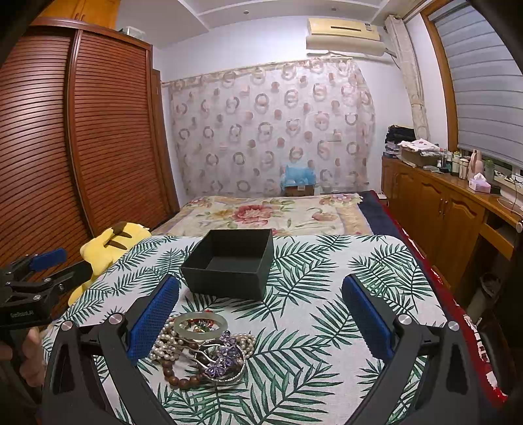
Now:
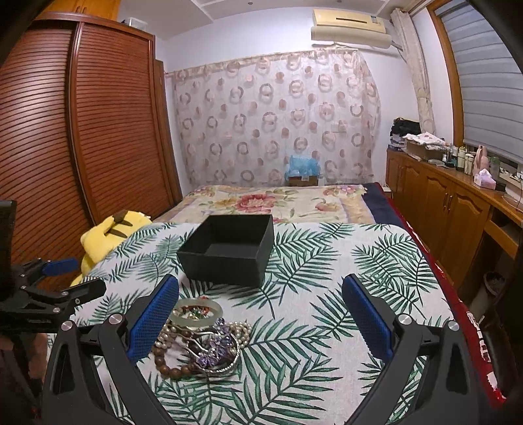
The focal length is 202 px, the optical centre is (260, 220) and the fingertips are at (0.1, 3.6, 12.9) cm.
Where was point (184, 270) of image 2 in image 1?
[187, 284]
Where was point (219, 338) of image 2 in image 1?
[226, 349]
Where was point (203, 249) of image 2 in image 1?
[205, 264]
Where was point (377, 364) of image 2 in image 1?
[375, 368]
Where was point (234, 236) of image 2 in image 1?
[234, 251]
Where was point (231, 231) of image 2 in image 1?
[232, 246]
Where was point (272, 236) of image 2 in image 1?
[272, 250]
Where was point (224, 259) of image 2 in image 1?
[226, 273]
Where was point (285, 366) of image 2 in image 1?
[288, 373]
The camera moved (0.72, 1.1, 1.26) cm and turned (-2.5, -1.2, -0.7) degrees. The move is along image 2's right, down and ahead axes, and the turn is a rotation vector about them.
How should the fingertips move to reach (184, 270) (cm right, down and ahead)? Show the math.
Match in image 1: (187, 284)
Lens distortion: small
Corrected for the turn = (187, 284) rotated by (2.5, 1.2, 0.7) degrees = (192, 273)
Disparity in x = 192 − 184 = 8 px, too small to triangulate
Estimated depth ≈ 30.2 cm
Right of the camera ≈ -12.2 cm
Down from the camera ≈ 8.0 cm
From the fingertips = (right, down, depth) − fingertips = (-12.2, 8.0, 30.2) − (0.1, 3.6, 12.9) = (-12.3, 4.4, 17.3) cm
Between the fingers? no
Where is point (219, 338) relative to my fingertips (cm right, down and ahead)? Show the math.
Match in image 1: (226, 349)
Lens distortion: too large to triangulate
Estimated depth ≈ 18.7 cm
Right of the camera ≈ -4.3 cm
Down from the camera ≈ 12.6 cm
From the fingertips = (right, down, depth) − fingertips = (-4.3, 12.6, 18.7) − (0.1, 3.6, 12.9) = (-4.4, 9.0, 5.8) cm
Between the fingers? no
